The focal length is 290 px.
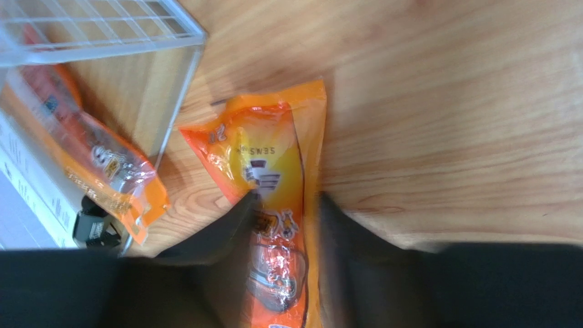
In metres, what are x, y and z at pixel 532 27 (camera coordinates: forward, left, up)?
(0.085, -0.071, 0.039)

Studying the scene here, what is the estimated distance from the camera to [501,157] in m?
0.10

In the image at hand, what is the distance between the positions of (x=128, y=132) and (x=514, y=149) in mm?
222

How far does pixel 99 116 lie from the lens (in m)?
0.23

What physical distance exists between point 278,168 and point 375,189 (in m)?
0.04

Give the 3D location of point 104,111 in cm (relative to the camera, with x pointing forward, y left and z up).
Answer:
(21.8, 13.7, 3.8)

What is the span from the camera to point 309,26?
0.12m

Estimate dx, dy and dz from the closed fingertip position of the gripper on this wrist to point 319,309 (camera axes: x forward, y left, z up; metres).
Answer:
(0.001, -0.017, -0.058)

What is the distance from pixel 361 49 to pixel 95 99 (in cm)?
20.2

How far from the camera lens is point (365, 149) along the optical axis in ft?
0.42

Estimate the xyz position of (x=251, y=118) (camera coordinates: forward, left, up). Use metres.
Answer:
(0.125, 0.016, 0.019)

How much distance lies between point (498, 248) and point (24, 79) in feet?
0.94

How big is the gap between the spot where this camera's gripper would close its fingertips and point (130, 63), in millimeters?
128

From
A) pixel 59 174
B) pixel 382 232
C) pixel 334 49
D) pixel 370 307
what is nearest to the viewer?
pixel 370 307

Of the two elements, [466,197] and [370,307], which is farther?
[466,197]

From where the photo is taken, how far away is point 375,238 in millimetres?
86

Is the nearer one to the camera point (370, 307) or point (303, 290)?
point (370, 307)

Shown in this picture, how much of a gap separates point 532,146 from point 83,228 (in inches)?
12.08

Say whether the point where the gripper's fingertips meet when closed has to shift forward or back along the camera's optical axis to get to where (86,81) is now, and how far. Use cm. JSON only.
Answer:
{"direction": "forward", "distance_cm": 6.5}

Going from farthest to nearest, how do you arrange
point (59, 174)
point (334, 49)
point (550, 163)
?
point (59, 174)
point (334, 49)
point (550, 163)

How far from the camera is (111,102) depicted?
0.680ft

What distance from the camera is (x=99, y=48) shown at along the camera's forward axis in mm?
109

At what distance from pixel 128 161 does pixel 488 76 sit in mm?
210

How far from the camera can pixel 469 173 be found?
4.28 inches

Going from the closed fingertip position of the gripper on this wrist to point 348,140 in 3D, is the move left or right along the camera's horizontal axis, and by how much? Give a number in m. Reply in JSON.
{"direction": "right", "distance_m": 0.028}

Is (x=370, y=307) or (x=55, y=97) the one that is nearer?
(x=370, y=307)

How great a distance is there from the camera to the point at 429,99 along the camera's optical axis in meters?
0.11
